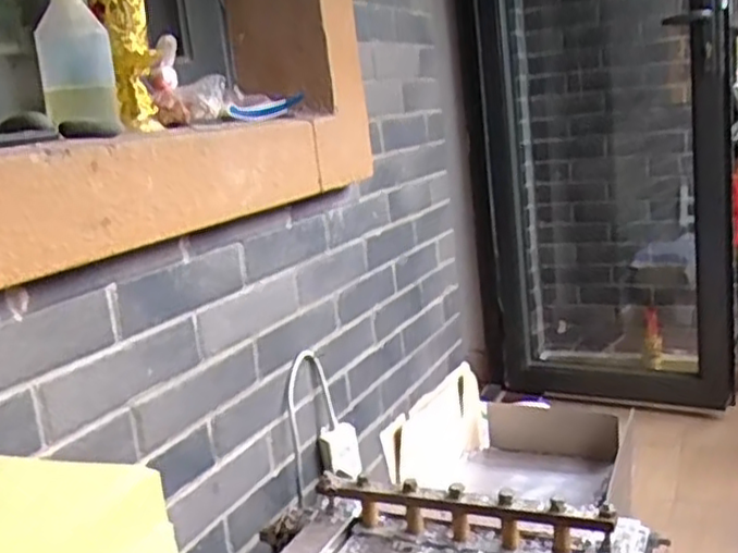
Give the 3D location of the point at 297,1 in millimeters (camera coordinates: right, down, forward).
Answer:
(-106, -412, 1156)

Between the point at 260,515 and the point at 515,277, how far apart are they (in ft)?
6.339

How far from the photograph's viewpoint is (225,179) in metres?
0.934

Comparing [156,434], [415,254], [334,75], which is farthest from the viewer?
[415,254]

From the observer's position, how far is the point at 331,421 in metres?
1.249

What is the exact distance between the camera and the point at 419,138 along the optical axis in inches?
62.31

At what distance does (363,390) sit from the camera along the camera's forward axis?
1.388 meters

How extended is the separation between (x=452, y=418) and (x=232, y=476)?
30.2 cm

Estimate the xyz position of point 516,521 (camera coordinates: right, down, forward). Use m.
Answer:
(0.141, 0.234, 0.725)

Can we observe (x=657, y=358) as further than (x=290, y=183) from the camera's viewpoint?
Yes

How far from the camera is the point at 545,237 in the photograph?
111.76 inches

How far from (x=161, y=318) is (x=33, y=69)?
306 millimetres

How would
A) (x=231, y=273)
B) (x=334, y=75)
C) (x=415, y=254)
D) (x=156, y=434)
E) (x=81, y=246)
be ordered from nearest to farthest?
1. (x=81, y=246)
2. (x=156, y=434)
3. (x=231, y=273)
4. (x=334, y=75)
5. (x=415, y=254)

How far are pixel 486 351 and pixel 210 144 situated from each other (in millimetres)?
2033

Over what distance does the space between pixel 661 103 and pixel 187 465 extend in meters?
2.252

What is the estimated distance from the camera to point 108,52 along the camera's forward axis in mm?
867

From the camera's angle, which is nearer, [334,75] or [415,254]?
[334,75]

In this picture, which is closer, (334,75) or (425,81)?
(334,75)

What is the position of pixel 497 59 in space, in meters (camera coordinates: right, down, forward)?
(0.459, -0.772, 2.695)

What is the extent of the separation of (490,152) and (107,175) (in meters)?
2.129

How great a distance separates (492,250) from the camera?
274.1 cm

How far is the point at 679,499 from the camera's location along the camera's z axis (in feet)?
5.402

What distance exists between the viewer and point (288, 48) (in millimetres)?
1194
